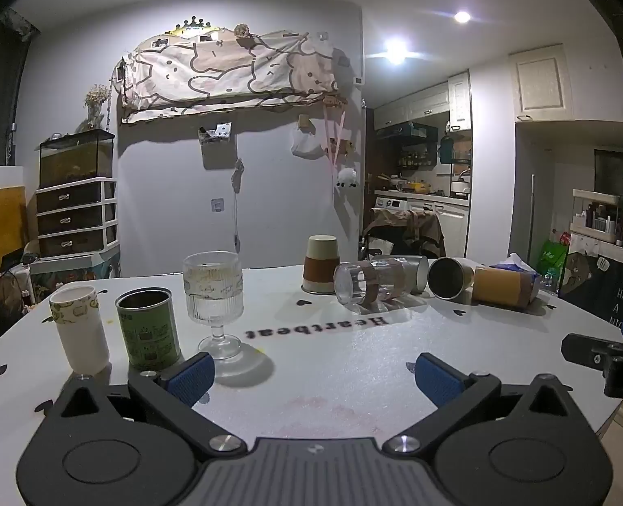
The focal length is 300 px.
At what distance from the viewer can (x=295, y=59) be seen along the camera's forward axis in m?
1.159

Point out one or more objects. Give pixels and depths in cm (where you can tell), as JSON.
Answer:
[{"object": "ribbed stemmed glass", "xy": [214, 297]}, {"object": "white table", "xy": [356, 354], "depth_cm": 36.4}, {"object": "white paper cup", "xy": [79, 329], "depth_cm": 25.7}, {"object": "brown-banded paper cup", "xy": [320, 264], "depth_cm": 57.2}, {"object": "dark-mouthed steel cup", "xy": [450, 278], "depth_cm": 55.4}, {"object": "clear glass tumbler", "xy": [366, 286]}]

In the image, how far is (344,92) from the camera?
1267 millimetres

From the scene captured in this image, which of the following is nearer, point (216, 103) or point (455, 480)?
point (455, 480)

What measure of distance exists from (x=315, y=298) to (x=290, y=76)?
1065 mm

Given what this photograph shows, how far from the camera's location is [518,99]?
1.385 m

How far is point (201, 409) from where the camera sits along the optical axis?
252 millimetres

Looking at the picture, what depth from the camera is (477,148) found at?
1863 mm

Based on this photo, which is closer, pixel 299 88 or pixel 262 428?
pixel 262 428

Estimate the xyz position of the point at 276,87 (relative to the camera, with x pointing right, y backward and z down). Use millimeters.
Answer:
(-151, -1161, -713)

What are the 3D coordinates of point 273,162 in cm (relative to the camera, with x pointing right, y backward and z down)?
(-16.2, -127.0, -39.5)

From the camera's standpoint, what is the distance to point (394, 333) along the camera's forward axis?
417 mm

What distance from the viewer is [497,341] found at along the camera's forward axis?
37.8cm

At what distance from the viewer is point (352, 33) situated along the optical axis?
121.3 centimetres

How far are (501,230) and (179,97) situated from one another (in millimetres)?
1963

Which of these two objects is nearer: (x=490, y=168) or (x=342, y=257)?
(x=342, y=257)

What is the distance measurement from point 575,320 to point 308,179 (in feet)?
3.738

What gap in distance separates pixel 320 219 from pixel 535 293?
0.984 m
